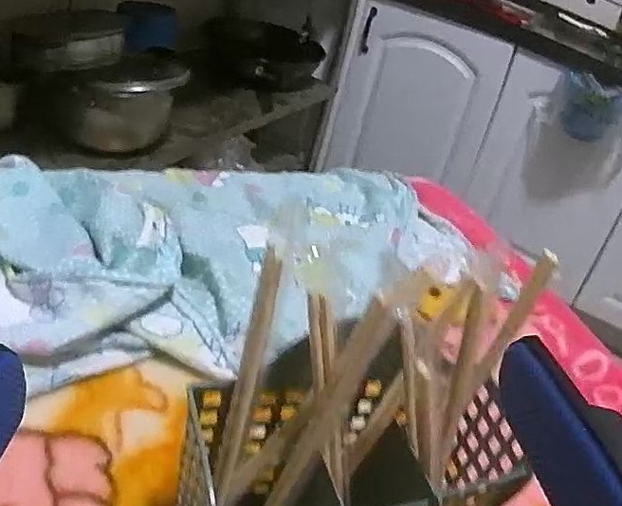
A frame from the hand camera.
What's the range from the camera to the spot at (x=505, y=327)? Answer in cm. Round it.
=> 31 centimeters
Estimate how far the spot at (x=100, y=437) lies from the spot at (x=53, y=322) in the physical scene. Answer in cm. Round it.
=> 9 centimeters
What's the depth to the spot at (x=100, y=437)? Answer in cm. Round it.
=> 35 centimeters
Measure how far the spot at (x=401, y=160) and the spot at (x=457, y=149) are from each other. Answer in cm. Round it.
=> 16 centimeters
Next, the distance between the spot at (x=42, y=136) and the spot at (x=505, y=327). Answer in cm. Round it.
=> 83 centimeters
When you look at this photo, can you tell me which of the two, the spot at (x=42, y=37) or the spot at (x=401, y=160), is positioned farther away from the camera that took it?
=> The spot at (x=401, y=160)
